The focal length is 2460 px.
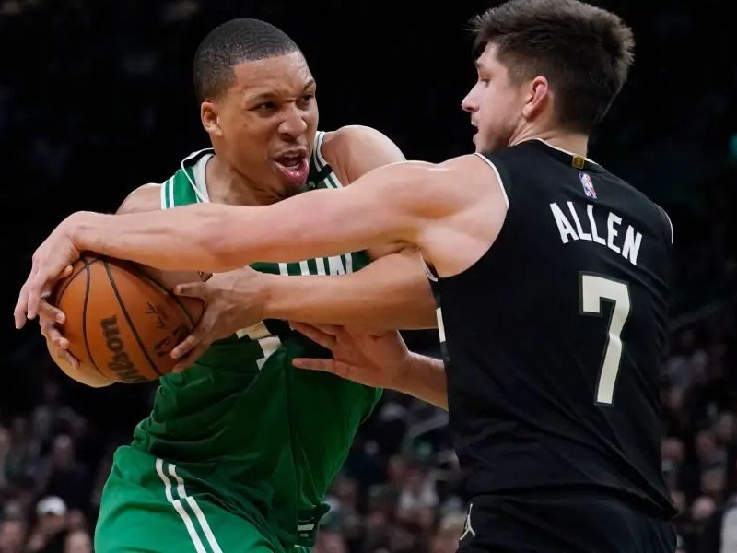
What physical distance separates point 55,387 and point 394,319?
14575 millimetres

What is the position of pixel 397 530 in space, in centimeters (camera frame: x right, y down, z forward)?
(20, 178, 1721)

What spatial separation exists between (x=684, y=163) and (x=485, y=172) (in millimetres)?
18783

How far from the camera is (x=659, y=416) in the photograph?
6193 mm

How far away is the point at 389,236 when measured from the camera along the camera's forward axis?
6.05 meters

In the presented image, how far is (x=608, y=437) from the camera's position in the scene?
5780 mm

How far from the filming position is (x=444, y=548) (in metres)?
15.9

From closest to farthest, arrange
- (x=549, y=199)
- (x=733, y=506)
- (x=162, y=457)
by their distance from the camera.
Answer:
(x=549, y=199), (x=162, y=457), (x=733, y=506)

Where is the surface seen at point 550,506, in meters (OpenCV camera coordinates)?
(0.42, 0.53, 5.65)

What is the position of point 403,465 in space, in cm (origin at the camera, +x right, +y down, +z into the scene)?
(26, 144, 1875)

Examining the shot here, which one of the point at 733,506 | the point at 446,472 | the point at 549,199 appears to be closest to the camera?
the point at 549,199

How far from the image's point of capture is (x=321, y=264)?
745 centimetres

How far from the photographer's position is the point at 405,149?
952 inches

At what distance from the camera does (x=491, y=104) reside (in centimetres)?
631

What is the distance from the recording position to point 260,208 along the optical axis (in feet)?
20.8

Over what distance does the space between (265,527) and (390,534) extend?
9.85 metres

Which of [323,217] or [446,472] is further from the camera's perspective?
[446,472]

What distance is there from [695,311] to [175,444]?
15.7 meters

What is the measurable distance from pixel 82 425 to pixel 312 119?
1250cm

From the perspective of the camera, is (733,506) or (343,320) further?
(733,506)

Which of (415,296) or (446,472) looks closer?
(415,296)

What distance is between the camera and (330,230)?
239 inches

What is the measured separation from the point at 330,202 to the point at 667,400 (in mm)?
14467
